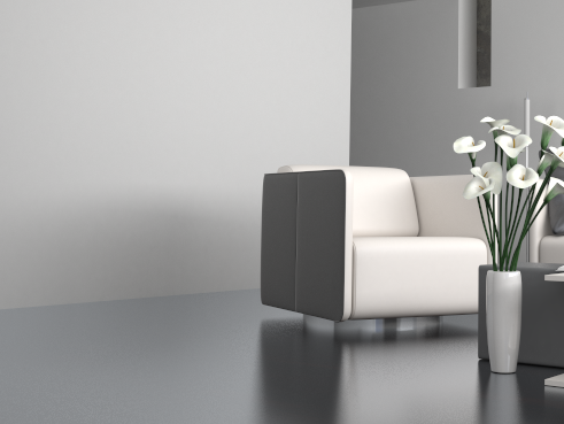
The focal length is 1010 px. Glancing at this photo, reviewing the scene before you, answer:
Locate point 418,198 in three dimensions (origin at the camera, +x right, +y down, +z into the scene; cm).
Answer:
(66, -7, 487)

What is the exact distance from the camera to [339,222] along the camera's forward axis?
408 cm

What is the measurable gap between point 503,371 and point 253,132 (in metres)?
3.48

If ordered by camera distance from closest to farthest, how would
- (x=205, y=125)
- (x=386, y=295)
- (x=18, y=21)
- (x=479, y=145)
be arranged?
(x=479, y=145)
(x=386, y=295)
(x=18, y=21)
(x=205, y=125)

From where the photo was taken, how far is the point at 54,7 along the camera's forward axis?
5258 mm

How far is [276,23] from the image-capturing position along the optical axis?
6470 mm

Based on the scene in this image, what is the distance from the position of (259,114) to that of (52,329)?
2468 mm

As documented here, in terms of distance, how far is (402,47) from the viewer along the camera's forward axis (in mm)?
8459

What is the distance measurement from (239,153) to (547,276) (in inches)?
140

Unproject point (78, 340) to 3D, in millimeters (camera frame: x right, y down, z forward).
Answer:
(-746, 471, 3929)

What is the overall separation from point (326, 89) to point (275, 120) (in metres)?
0.56

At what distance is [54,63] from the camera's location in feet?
17.3

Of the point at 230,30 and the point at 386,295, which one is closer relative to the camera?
the point at 386,295

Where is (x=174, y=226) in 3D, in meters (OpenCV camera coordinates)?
(-0.61, 0.08, 5.88)

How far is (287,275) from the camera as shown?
4.54 m

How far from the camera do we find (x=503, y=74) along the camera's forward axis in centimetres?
779

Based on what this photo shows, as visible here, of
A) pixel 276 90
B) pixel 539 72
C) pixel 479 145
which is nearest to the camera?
pixel 479 145

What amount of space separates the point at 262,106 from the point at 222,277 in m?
1.10

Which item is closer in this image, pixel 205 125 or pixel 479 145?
pixel 479 145

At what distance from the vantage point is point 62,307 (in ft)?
17.0

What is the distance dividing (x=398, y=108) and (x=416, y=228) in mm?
3790

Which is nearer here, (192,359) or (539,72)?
(192,359)

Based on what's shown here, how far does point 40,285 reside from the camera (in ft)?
17.2
